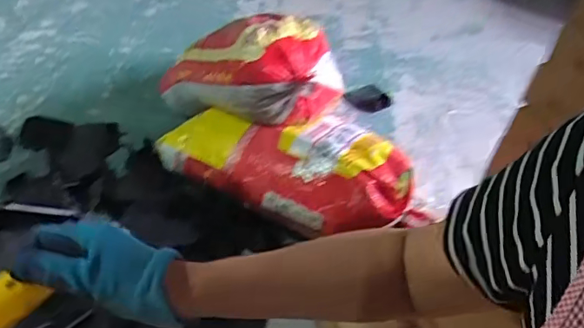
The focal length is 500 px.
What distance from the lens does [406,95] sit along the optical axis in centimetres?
152.1

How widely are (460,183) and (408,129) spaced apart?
23.0 cm

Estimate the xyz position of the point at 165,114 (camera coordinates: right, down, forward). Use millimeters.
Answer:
(-356, -138, 1414)

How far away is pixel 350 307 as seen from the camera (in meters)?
0.46

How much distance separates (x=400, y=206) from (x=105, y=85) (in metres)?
1.06

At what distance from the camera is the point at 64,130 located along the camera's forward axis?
133.4cm

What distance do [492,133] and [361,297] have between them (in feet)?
3.62

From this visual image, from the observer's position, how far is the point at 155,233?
41.46 inches

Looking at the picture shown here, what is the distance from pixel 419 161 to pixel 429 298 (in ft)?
2.69

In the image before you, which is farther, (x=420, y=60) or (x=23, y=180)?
(x=420, y=60)

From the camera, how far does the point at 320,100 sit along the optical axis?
1045 millimetres

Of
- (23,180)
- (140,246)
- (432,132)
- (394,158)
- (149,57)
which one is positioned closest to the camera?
(140,246)

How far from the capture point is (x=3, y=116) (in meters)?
1.30

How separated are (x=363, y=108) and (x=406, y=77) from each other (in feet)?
0.78

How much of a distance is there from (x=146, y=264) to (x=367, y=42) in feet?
4.56

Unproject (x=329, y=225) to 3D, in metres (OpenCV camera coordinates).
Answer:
(0.075, 0.121, 0.993)

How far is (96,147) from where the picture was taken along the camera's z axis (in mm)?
1297

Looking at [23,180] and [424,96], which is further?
[424,96]

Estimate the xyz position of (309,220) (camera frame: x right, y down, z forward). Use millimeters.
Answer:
(35, 113, 1000)

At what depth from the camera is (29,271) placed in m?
0.36

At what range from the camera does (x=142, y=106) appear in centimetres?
147.1

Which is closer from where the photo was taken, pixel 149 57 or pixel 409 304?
pixel 409 304

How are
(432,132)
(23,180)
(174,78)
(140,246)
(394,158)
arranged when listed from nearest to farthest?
(140,246), (394,158), (23,180), (174,78), (432,132)
